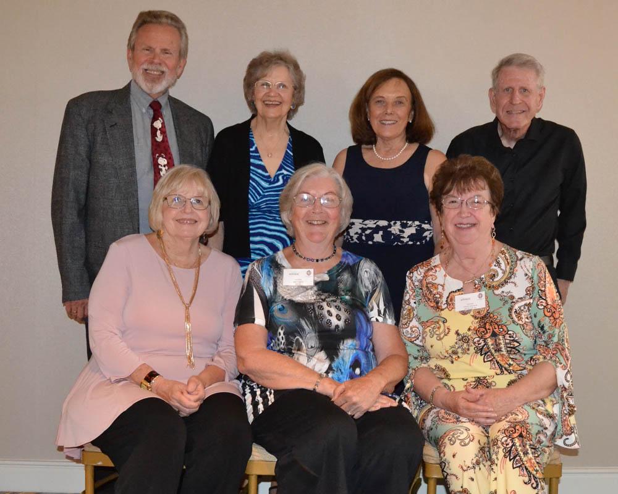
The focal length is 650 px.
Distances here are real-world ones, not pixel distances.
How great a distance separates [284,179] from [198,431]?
132 centimetres

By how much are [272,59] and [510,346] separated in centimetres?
176

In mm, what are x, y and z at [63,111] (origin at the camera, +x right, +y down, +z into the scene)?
(-1382, -765, 3676)

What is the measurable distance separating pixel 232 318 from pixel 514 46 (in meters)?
2.25

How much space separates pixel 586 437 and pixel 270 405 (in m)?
2.26

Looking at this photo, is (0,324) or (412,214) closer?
(412,214)

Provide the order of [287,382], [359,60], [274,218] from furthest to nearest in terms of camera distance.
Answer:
[359,60] → [274,218] → [287,382]

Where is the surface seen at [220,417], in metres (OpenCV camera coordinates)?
(-0.32, 0.61, 2.33)

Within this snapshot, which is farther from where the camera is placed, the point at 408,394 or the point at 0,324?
the point at 0,324

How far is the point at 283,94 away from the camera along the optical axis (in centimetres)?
318

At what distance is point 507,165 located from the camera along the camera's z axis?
320 centimetres

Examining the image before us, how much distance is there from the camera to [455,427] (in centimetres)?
234

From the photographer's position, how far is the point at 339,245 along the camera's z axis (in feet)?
10.2

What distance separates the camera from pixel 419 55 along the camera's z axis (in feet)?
12.0

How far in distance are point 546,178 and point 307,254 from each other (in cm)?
132

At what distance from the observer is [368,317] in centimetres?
260

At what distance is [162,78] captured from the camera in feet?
10.4

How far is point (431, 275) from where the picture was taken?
8.71 ft

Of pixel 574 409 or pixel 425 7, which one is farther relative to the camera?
pixel 425 7

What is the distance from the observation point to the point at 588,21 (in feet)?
12.0

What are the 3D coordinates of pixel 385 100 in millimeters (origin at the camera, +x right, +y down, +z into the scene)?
(376, -723, 3213)

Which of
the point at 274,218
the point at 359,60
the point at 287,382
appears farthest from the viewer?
the point at 359,60

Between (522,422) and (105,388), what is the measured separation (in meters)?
1.54
